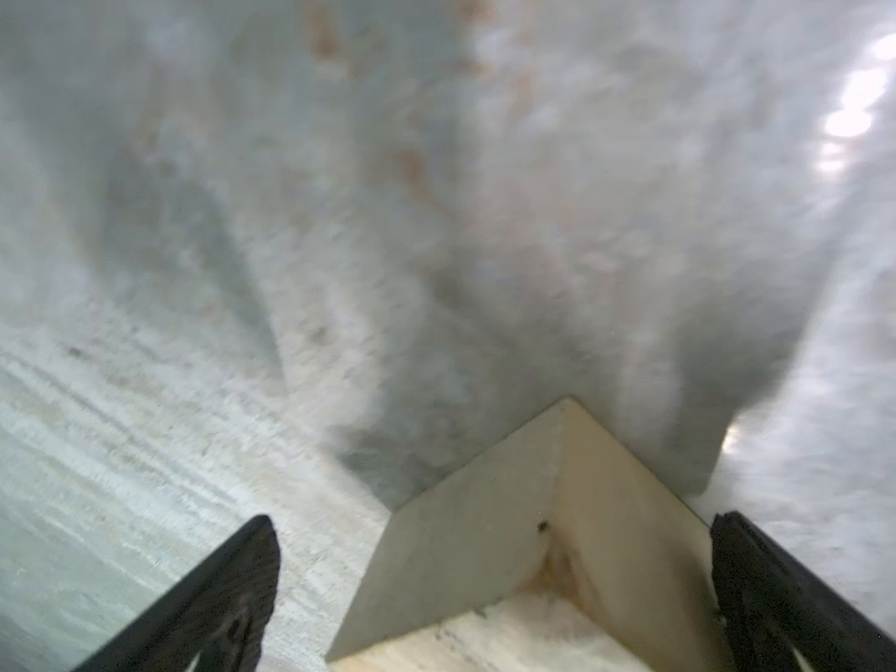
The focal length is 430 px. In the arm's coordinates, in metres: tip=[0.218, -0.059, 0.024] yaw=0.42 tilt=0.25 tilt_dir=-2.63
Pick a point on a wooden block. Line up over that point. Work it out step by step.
Wooden block: at (541, 567)
Spot straight below the gripper: (488, 541)
Gap right in the image ≈ 0.012 m
Gap up in the image ≈ 0.020 m (measured in the arm's xy plane; from this camera angle, the point appears below the landing spot)
Image right, in the arm's axes = (cos(yaw), sin(yaw)) = (cos(0.42), sin(0.42)) = (0.913, 0.408)
Image up, in the arm's axes = (-sin(yaw), cos(yaw)) = (-0.408, 0.913)
Move = gap right × image right + gap up × image up = 0.012 × (0.913, 0.408) + 0.020 × (-0.408, 0.913) = (0.003, 0.023) m
Goal = tip + move = (0.218, -0.059) + (0.003, 0.023) = (0.221, -0.036) m
Length of the move = √(0.003² + 0.023²) = 0.023 m
Lined up before the move (within 0.02 m)? 0.023 ≥ 0.02, so no
